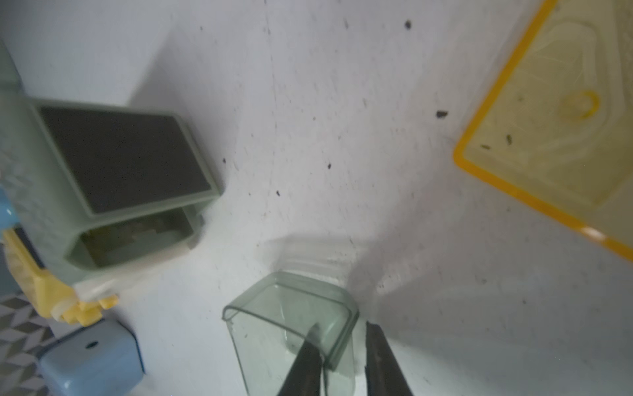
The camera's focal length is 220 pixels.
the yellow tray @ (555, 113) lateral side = Right.
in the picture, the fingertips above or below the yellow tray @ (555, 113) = Below.
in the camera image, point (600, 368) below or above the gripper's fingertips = Below.
